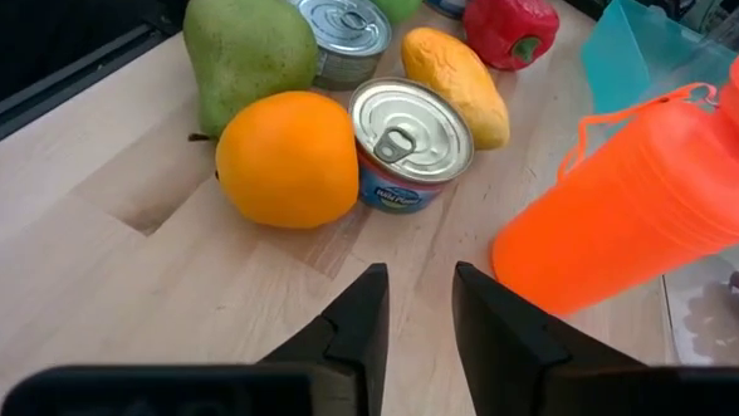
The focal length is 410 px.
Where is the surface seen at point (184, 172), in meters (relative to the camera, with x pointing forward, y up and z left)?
(0.235, 0.020, 0.106)

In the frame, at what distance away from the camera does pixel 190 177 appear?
0.235m

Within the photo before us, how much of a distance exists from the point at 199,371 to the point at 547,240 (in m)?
0.226

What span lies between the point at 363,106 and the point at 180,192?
0.390 feet

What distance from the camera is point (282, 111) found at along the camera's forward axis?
19.6 cm

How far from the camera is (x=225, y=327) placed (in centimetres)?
19.9

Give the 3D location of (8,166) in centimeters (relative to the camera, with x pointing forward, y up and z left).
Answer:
(20.4, 2.1, 17.9)

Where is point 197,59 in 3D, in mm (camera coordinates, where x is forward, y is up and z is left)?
(232, 84, 97)

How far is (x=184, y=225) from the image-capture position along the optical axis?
219 millimetres

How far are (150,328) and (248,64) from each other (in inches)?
5.63

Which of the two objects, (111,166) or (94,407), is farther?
(111,166)

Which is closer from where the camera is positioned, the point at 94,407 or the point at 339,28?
the point at 94,407

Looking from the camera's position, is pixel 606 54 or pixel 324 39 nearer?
pixel 324 39

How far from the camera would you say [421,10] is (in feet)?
1.380

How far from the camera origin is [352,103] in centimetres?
25.2

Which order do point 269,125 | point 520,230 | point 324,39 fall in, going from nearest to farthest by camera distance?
point 269,125 → point 520,230 → point 324,39

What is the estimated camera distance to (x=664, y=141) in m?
0.174

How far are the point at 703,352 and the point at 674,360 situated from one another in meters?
0.036

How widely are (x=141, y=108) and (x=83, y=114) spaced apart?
0.097 ft

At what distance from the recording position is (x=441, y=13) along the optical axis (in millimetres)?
428

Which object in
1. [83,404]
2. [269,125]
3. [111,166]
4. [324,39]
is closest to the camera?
[83,404]

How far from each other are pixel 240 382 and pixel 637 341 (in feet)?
1.088

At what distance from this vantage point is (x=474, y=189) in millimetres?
309
